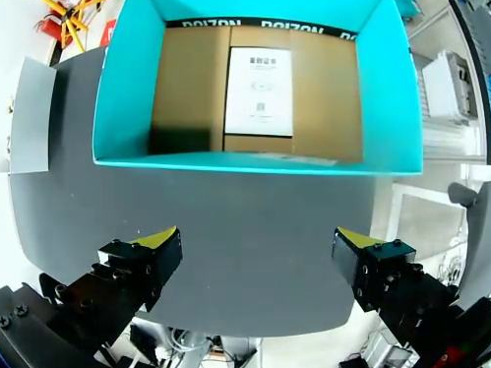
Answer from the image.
Operator: Planning a pinch grasp on the white sheet near (260, 92): how wide is it?
Robot: approx. 0.11 m
Operator: How far back from the lens is the white sheet near (260, 92)?
Robot: approx. 0.35 m
